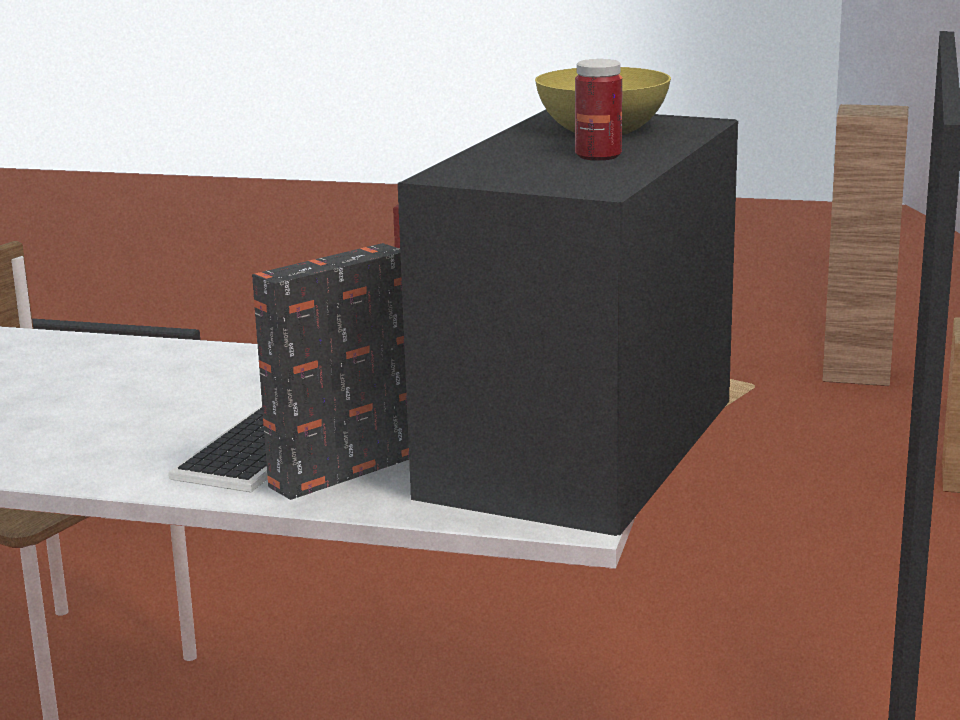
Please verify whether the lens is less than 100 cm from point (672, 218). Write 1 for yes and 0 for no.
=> 0
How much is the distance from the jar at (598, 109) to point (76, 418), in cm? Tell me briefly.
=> Estimated: 95 cm.
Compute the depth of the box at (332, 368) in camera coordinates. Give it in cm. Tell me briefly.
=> 212 cm from the camera.
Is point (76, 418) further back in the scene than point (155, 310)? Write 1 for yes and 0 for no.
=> 0
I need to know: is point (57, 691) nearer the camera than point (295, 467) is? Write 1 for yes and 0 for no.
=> 0
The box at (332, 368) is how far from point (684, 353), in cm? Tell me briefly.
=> I get 48 cm.
